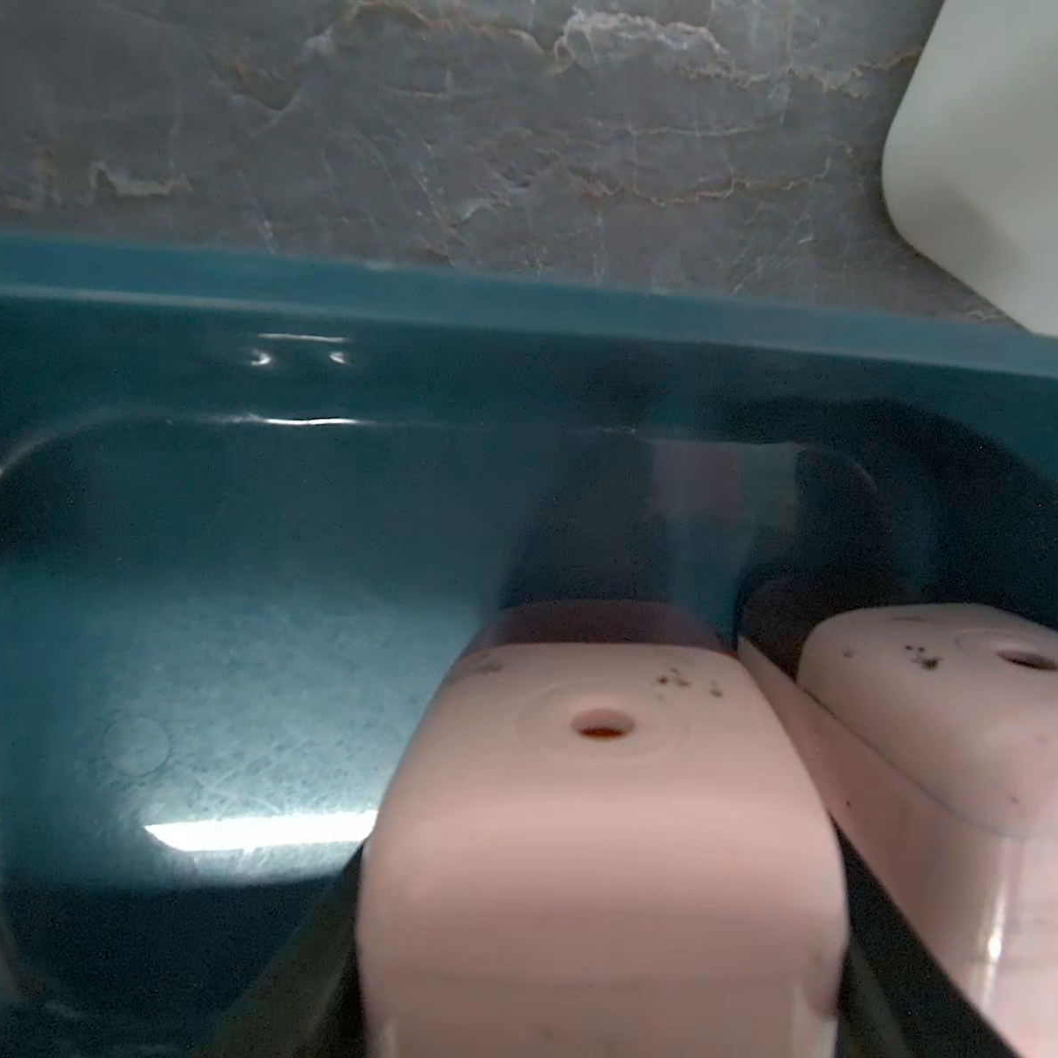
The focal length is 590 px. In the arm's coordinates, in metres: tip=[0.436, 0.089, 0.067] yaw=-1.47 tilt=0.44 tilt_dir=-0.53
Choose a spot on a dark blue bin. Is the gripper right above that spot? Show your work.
Dark blue bin: pixel (166, 497)
Spot straight below the gripper: (546, 713)
Error right in the picture ≈ -0.075 m
Error up in the picture ≈ 0.050 m
Picture right, in the arm's axes = (cos(yaw), sin(yaw)) = (cos(-1.47), sin(-1.47)) = (0.101, -0.995)
Picture up, in the arm's axes = (-sin(yaw), cos(yaw)) = (0.995, 0.101)
Move = error right × picture right + error up × picture up = -0.075 × (0.101, -0.995) + 0.050 × (0.995, 0.101) = (0.042, 0.080) m
Goal = tip + move = (0.436, 0.089) + (0.042, 0.080) = (0.478, 0.169) m
Distance to move = √(0.042² + 0.080²) = 0.090 m
Lined up (within 0.02 m)? 0.090 ≥ 0.02, so no
